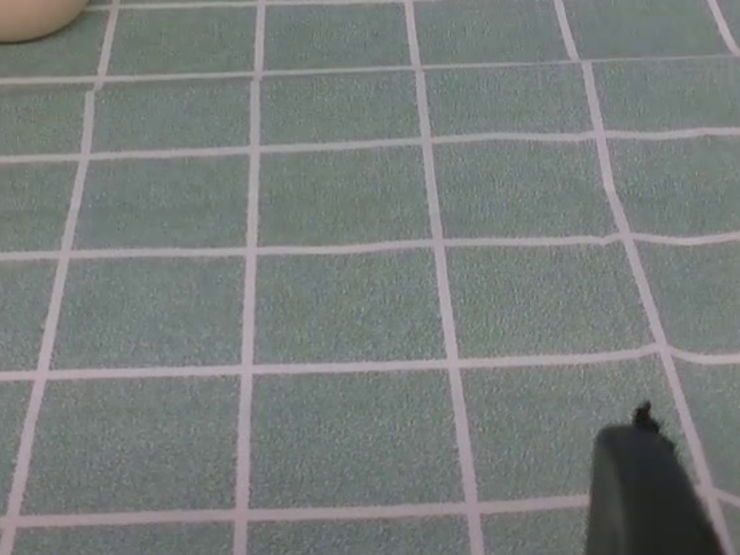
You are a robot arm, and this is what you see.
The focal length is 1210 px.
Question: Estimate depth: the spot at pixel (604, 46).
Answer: 35.8 centimeters

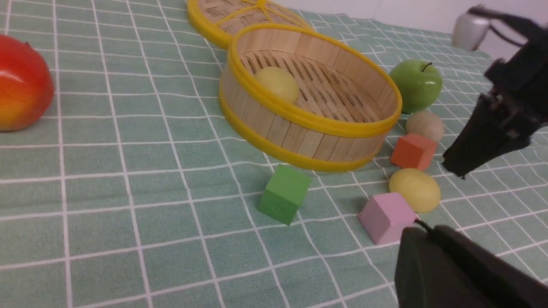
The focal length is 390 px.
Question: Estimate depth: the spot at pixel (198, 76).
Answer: 48.2 centimeters

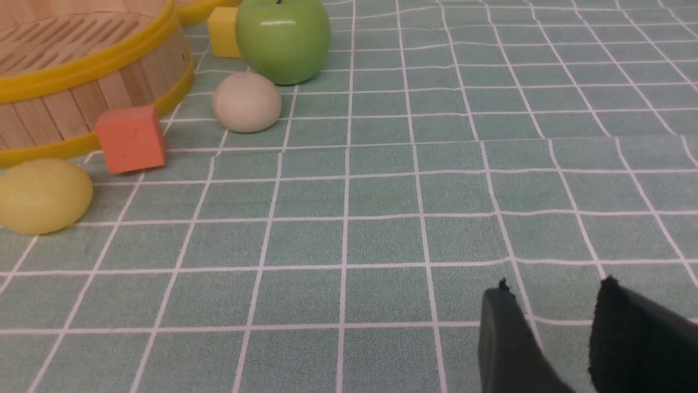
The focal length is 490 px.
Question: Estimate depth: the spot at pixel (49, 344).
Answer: 26.1 centimeters

